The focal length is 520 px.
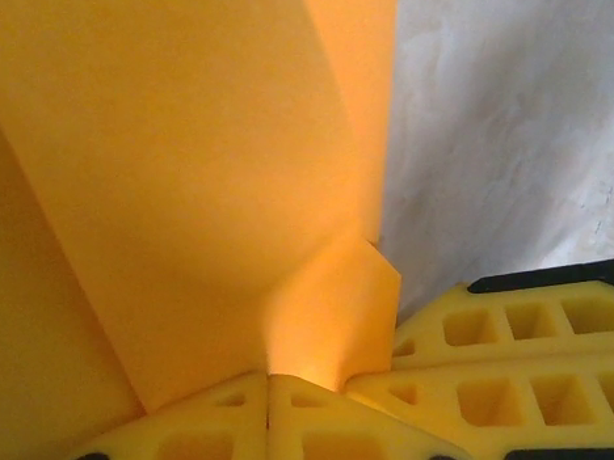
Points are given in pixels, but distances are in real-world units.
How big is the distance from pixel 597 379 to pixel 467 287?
3.6 centimetres

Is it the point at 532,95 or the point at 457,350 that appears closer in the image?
the point at 457,350

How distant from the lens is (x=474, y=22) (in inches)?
4.19

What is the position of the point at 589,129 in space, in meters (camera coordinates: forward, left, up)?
(0.180, -0.095, 0.034)

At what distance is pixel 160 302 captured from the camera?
69mm

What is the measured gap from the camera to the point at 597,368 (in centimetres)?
9.7

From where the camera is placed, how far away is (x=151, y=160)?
0.061m

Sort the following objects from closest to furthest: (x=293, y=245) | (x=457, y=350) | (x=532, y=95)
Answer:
(x=293, y=245), (x=457, y=350), (x=532, y=95)

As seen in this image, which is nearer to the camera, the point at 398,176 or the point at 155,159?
the point at 155,159

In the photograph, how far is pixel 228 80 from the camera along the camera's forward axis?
0.214ft

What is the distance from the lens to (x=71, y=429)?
0.066 meters

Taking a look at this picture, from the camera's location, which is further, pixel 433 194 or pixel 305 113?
pixel 433 194

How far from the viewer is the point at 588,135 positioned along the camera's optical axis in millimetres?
181

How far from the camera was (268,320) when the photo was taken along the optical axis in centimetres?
8.7

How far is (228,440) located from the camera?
71mm

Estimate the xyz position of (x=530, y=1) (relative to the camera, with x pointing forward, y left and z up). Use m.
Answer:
(0.121, -0.051, 0.053)

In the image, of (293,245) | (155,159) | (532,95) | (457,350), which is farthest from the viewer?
(532,95)

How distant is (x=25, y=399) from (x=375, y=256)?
6.7 cm

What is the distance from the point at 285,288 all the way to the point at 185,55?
0.043 m

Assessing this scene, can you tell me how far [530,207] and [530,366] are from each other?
0.075 m

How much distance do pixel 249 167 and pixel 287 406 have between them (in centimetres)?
3.7

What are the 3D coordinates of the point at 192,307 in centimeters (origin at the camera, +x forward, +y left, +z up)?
(7.3, 1.7, -1.1)
